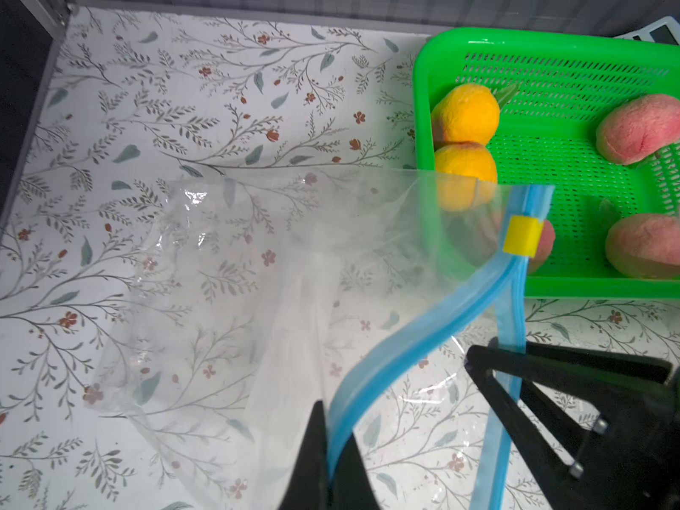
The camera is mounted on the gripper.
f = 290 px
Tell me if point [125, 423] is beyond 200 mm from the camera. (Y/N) Y.
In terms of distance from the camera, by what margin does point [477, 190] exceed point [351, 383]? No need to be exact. 205 mm, approximately.
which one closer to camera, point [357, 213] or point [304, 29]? Going with point [357, 213].
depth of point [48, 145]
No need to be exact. Close to 329 mm.
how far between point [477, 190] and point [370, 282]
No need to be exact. My estimate is 141 mm.
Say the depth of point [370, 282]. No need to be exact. Estimated at 320 mm.
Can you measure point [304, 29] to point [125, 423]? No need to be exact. Straight line: 502 mm.
